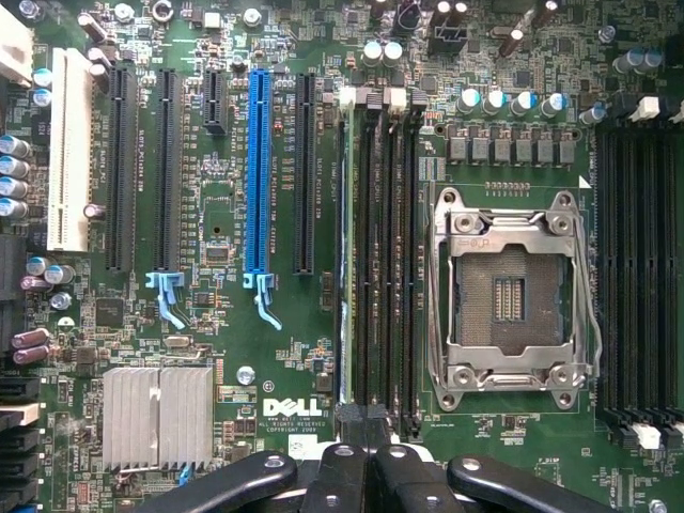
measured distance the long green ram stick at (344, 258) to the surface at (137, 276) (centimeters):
9.6
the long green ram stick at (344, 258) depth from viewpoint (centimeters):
19.2
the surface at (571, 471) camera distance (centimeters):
20.1
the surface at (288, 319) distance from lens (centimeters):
19.5
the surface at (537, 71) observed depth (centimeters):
20.5
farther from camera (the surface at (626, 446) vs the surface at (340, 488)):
surface at (626, 446)
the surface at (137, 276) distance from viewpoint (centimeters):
19.2
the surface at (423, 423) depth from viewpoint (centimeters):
19.7
